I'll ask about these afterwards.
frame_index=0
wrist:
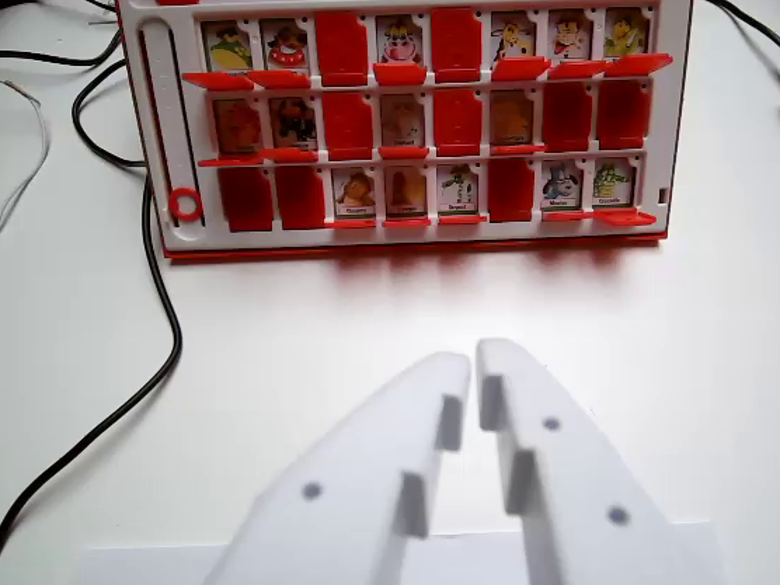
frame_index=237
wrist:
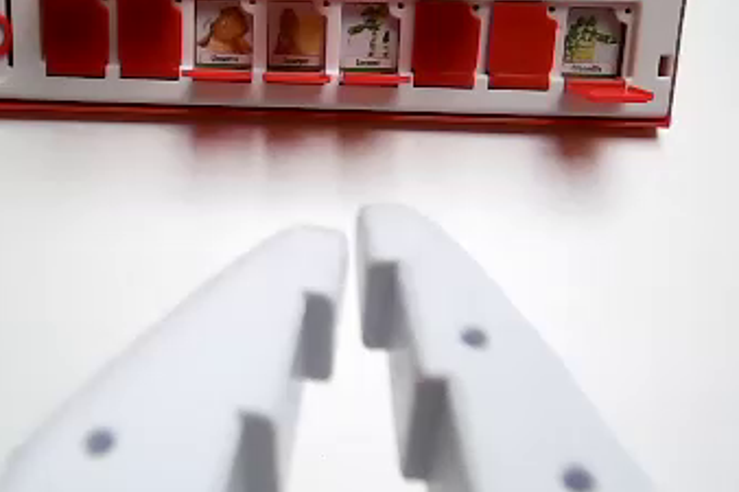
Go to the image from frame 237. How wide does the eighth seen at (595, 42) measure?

2.4cm

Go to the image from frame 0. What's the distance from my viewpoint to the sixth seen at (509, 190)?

29.1cm

